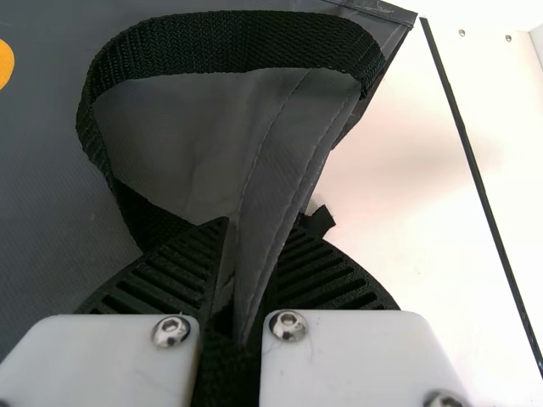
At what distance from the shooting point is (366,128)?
417 millimetres

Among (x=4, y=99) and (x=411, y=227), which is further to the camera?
(x=411, y=227)

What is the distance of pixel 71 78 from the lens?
0.221 metres

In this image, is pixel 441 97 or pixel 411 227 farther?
pixel 441 97

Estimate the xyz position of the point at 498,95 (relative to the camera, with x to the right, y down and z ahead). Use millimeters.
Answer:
(388, -176, 560)

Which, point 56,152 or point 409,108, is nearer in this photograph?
point 56,152

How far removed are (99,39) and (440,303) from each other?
1.458ft

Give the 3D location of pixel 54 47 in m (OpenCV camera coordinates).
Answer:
(-0.148, -0.103, 0.224)

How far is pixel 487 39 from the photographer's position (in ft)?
1.916

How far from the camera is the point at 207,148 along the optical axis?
0.798 ft

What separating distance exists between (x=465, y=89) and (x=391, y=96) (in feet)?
0.550

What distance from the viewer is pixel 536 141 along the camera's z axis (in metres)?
0.577

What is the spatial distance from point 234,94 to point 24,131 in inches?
5.50

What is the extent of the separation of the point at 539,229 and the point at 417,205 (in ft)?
0.856

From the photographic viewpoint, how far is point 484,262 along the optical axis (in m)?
0.452

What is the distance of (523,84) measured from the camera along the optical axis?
1.975 feet

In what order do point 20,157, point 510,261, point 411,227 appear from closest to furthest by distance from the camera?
point 20,157 < point 411,227 < point 510,261

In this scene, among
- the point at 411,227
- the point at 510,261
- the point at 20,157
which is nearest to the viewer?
the point at 20,157

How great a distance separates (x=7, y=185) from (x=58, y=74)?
0.080 meters

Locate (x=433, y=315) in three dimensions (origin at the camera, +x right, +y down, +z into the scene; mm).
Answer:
(194, 141, 394)

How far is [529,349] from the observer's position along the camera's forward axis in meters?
0.453

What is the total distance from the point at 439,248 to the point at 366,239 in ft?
0.383

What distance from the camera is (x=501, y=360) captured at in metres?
0.425
